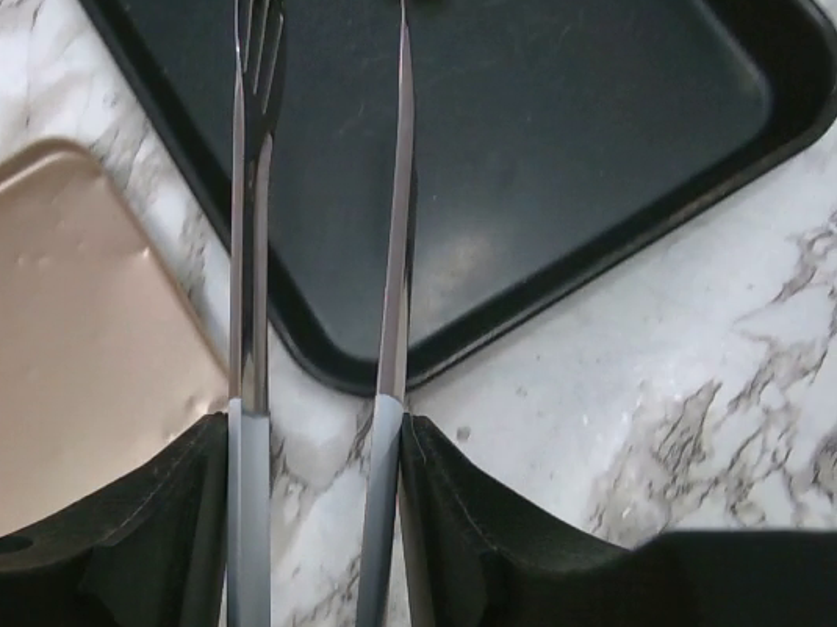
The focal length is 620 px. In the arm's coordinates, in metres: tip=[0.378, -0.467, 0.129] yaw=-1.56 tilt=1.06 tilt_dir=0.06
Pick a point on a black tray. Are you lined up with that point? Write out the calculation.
Black tray: at (598, 103)
Spot straight below the gripper: (351, 445)
Gap right in the picture ~ 0.107 m
Gap up in the picture ~ 0.141 m
Picture right, in the arm's axes = (cos(yaw), sin(yaw)) = (cos(-1.56), sin(-1.56)) = (0.011, -1.000)
Picture up, in the arm's axes = (-sin(yaw), cos(yaw)) = (1.000, 0.011)
Move = gap right * picture right + gap up * picture up = 0.107 * (0.011, -1.000) + 0.141 * (1.000, 0.011) = (0.142, -0.105) m
New position = tip + move = (0.378, -0.467) + (0.142, -0.105) = (0.520, -0.572) m
Length of the move = sqrt(0.142**2 + (-0.105)**2) = 0.177 m
Lined up (within 0.02 m)? 0.177 >= 0.02, so no
